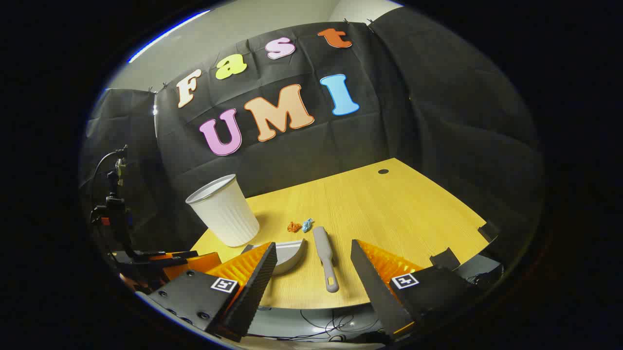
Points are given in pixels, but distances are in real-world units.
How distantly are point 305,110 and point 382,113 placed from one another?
0.42 metres

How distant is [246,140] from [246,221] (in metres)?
0.54

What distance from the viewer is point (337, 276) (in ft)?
0.93

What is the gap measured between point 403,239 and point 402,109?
846 millimetres

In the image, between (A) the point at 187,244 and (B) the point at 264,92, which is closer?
(B) the point at 264,92

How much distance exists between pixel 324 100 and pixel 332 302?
0.90m

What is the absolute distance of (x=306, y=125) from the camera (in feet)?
2.51

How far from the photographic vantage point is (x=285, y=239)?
0.45 meters

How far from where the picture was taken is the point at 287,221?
55.5 centimetres

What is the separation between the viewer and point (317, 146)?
0.82 metres

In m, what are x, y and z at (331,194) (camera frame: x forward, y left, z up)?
(0.641, -0.100, -0.020)

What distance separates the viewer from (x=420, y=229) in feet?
1.03

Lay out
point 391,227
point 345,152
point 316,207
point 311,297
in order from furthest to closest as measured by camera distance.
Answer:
1. point 345,152
2. point 316,207
3. point 391,227
4. point 311,297

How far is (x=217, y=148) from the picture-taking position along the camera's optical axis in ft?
2.63

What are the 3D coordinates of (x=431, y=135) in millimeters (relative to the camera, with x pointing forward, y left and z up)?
(693, -753, 375)

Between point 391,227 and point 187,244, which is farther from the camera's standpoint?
point 187,244

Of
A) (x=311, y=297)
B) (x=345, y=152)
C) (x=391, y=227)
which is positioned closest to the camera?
(x=311, y=297)

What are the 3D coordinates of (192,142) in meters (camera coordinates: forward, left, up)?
(0.767, 0.703, 0.335)

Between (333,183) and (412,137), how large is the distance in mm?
630

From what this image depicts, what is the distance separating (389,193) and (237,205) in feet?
1.64

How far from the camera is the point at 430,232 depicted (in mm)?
290

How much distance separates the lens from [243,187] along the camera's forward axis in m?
0.93
